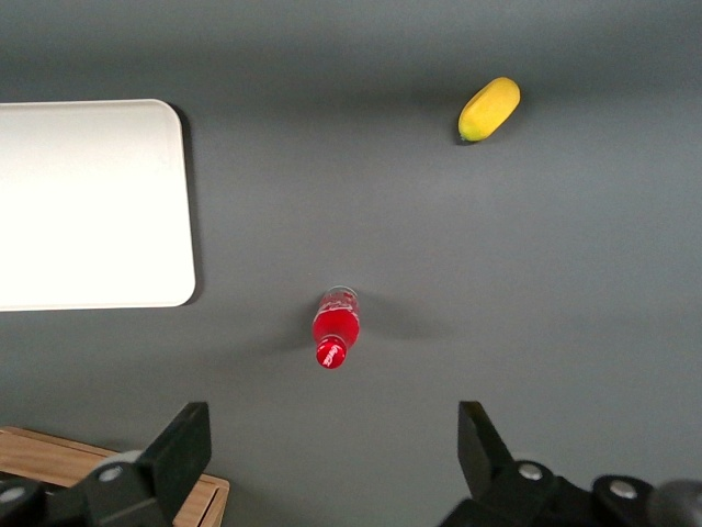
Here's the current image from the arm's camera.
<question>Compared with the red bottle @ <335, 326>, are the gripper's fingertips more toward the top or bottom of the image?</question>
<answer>The gripper's fingertips are nearer the bottom of the image than the red bottle @ <335, 326>.</answer>
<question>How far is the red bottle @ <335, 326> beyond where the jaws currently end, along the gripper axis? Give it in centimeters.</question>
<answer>It's 27.6cm.</answer>
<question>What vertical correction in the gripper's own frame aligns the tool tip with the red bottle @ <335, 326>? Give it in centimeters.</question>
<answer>You'd move 4.7cm down.</answer>
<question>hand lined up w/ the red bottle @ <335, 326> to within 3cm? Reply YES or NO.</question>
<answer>NO</answer>
